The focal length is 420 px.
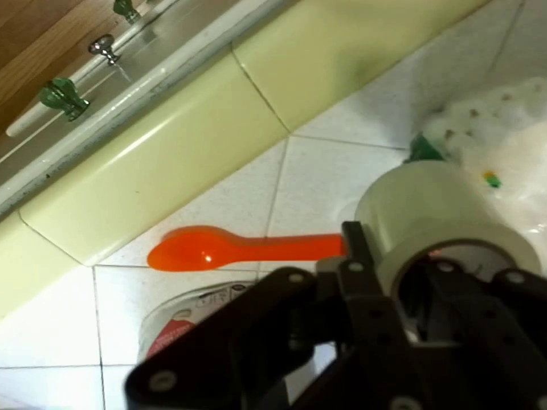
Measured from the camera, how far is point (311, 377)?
0.284m

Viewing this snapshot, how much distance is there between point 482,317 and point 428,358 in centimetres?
1.7

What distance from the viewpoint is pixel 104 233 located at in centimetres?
26.1

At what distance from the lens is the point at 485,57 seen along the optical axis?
0.231 metres

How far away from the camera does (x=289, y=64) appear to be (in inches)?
8.51

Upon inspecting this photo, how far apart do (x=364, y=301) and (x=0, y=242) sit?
239mm

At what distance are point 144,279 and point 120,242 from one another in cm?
4.0

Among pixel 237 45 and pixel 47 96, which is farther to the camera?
pixel 47 96

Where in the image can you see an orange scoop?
(199, 247)

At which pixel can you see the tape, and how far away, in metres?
(421, 200), 0.143 metres

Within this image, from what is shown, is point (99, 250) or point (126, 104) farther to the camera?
point (126, 104)

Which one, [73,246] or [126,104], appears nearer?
[73,246]

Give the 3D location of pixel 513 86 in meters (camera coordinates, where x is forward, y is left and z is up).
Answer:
(0.195, -0.115, 0.057)

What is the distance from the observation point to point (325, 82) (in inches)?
8.83

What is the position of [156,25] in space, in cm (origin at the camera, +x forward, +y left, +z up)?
(51.1, 13.9, 21.5)

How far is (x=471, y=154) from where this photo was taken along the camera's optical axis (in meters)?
0.196

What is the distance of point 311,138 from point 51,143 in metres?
0.230

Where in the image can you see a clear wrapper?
[541,171]

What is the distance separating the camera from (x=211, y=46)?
30.6 cm

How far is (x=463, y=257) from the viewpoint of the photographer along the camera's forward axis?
0.439ft
